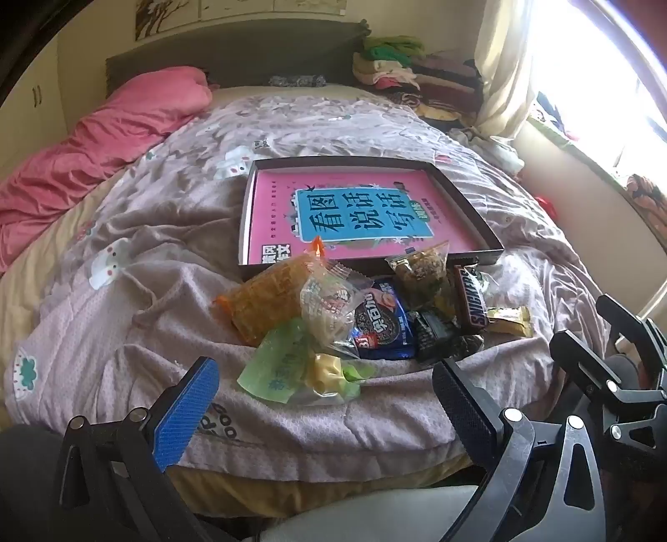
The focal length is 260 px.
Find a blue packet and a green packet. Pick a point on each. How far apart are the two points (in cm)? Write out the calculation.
Blue packet: pixel (380, 334), depth ≈ 20.7 cm
Green packet: pixel (274, 373), depth ≈ 18.5 cm
Offset in the image plane ≈ 8.8 cm
Depth offset = 20.7 − 18.5 = 2.2 cm
Straight-line distance = √(offset in the image plane² + depth offset²) = √(8.8² + 2.2²) = 9.1 cm
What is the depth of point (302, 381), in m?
0.176
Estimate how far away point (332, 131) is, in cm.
57.9
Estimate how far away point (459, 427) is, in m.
0.076
